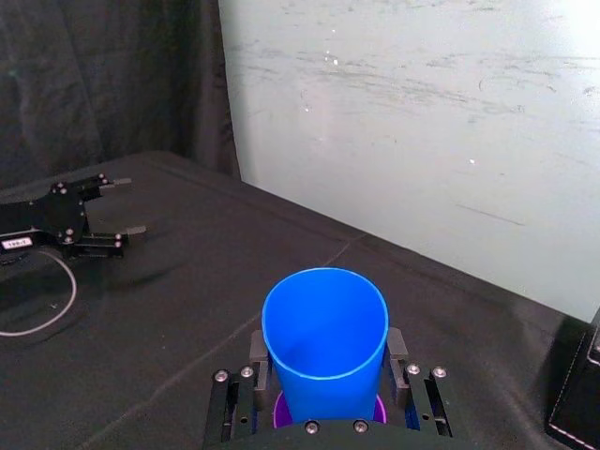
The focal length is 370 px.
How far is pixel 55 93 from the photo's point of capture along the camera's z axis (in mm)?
680

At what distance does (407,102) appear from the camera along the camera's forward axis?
68.3cm

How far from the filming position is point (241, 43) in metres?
0.928

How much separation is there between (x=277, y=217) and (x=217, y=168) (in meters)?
0.468

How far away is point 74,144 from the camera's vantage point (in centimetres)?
73.3

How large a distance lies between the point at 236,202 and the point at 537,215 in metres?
0.494

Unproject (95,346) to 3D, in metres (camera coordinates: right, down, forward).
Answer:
(-0.203, 0.113, 0.357)

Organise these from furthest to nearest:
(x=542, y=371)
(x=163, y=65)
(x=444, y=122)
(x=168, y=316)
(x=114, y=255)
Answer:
(x=163, y=65) → (x=444, y=122) → (x=168, y=316) → (x=114, y=255) → (x=542, y=371)

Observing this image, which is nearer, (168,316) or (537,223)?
(168,316)

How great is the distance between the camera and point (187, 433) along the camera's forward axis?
11.12 inches

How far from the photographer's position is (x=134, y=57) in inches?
29.12

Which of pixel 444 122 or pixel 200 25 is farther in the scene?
pixel 200 25

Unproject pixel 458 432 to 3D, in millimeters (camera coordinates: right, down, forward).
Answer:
(56, 73, 133)

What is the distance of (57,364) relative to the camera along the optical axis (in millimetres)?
339

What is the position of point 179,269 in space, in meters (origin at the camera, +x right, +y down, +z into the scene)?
(-0.155, 0.048, 0.460)

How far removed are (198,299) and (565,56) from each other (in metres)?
0.578

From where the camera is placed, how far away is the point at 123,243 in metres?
0.362

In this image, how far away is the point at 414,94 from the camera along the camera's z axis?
26.27 inches

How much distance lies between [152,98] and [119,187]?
472mm

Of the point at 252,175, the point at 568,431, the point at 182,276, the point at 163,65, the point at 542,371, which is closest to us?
the point at 568,431

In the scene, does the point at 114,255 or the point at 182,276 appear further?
the point at 182,276

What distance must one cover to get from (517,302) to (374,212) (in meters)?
0.462

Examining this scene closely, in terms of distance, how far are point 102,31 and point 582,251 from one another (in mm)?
920
